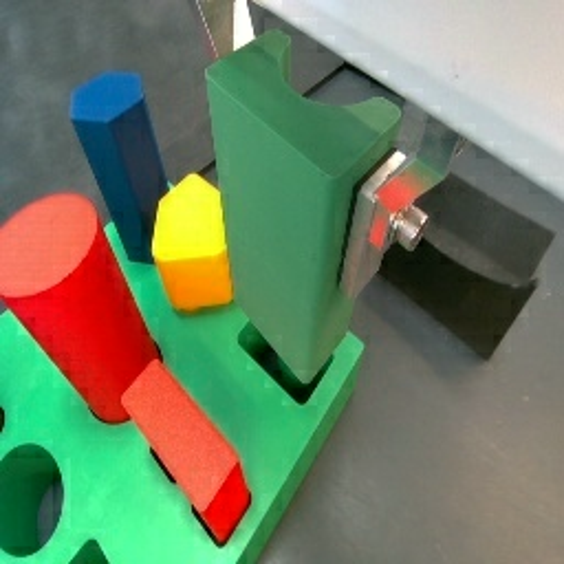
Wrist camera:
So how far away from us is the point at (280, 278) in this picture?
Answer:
Its depth is about 14.2 centimetres.
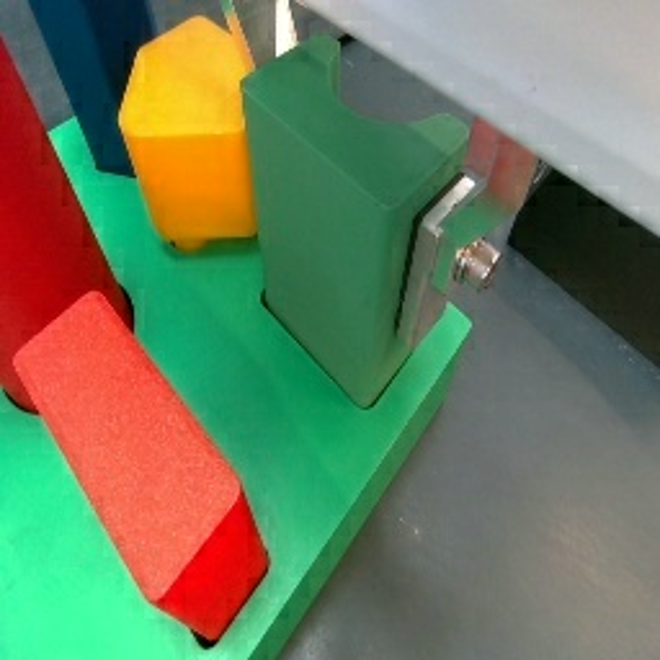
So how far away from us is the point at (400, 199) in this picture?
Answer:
Its depth is about 9.8 centimetres.
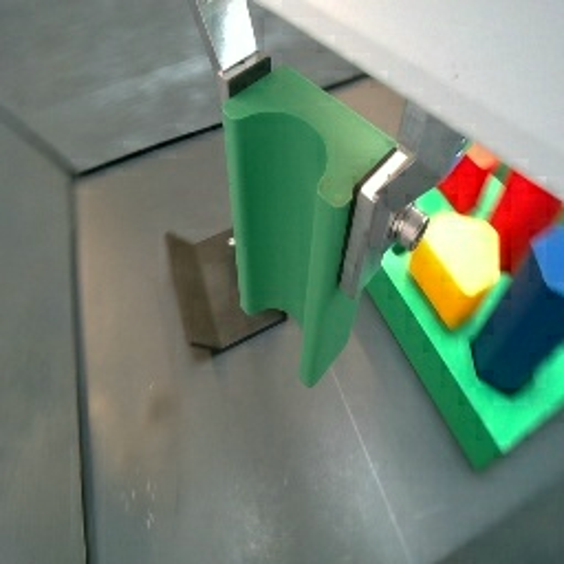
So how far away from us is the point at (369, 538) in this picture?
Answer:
Its depth is about 28.9 centimetres.
